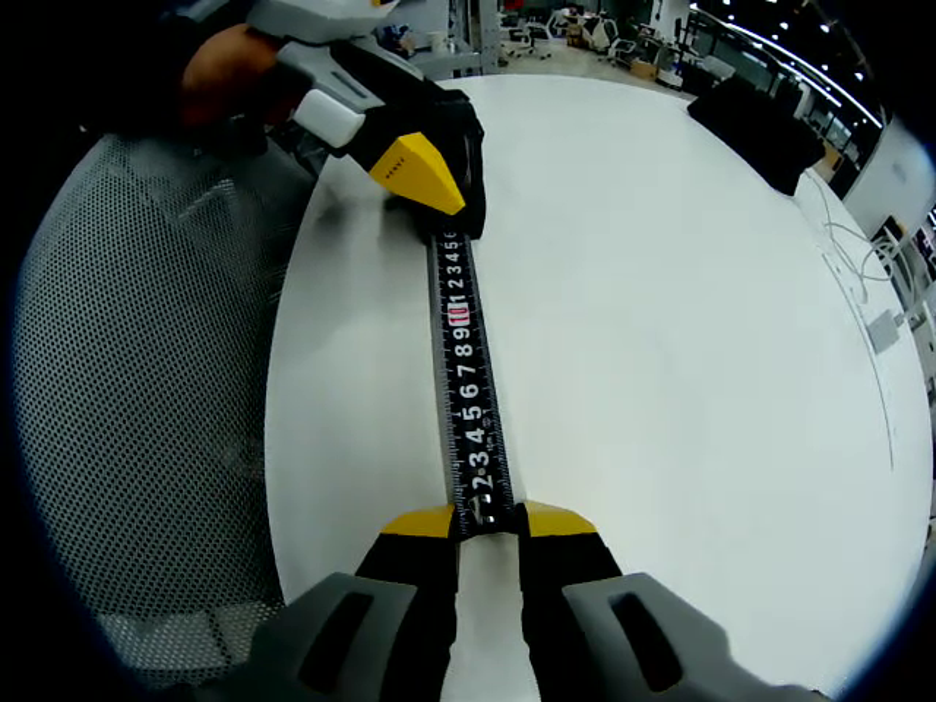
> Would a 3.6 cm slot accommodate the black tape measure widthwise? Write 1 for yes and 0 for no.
1
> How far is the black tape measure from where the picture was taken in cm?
Around 12.7 cm
